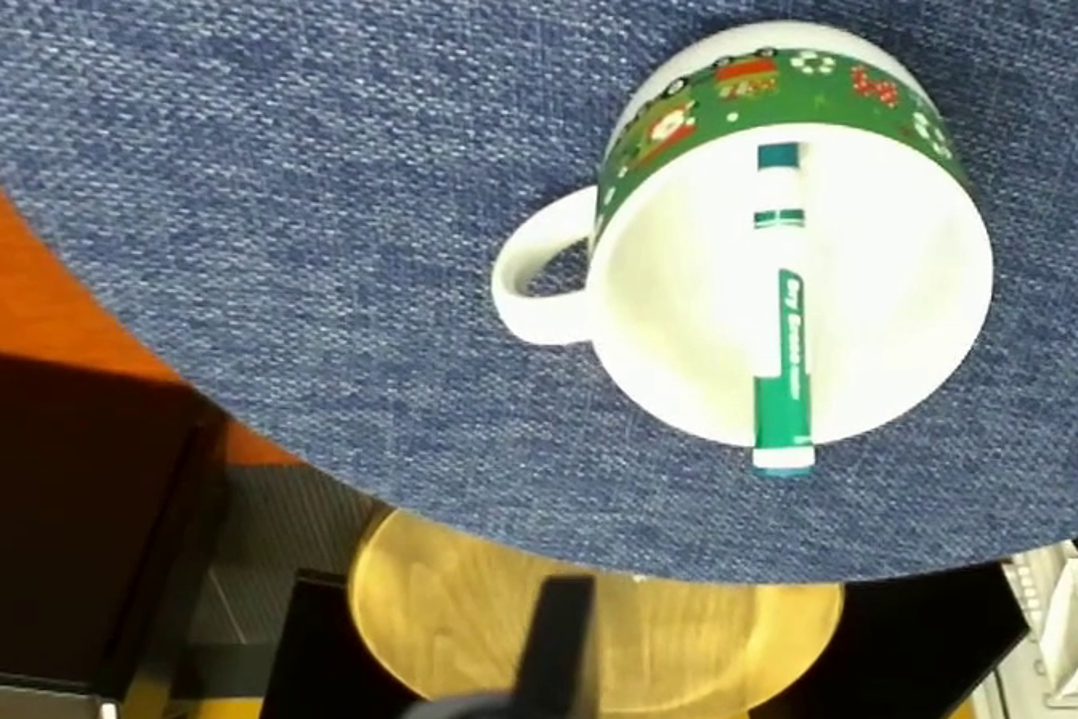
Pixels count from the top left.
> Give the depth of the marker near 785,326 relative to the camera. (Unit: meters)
0.373 m.
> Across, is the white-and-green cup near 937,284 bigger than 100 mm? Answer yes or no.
Yes.
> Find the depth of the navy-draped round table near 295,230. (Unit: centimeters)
42.6 cm.
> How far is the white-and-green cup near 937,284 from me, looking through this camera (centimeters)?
36.0 cm.
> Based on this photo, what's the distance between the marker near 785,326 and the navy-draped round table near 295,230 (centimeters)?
18.6 cm.
